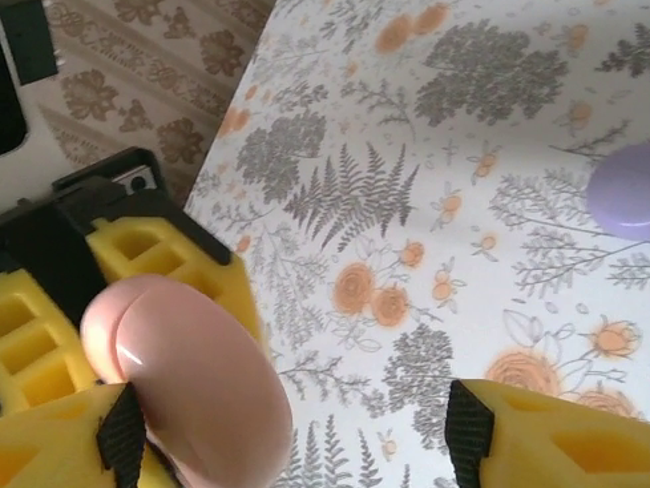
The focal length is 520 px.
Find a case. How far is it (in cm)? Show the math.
Location: (188, 388)
Endpoints: (118, 282), (273, 480)
Span in pixels = √((273 - 118)² + (480 - 282)²) = 251 px
True span ≈ 4.5 cm
Depth = focal length × true span / span in pixels = 520 × 4.5 / 251 = 9.3 cm
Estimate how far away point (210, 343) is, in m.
0.088
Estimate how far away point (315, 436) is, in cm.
37.1
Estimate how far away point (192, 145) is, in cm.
75.7
